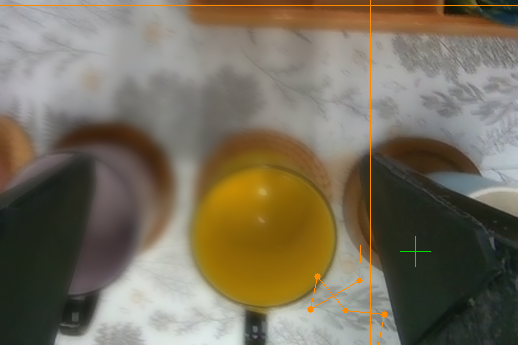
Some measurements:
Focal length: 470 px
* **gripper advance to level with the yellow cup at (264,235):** 2.9 inches
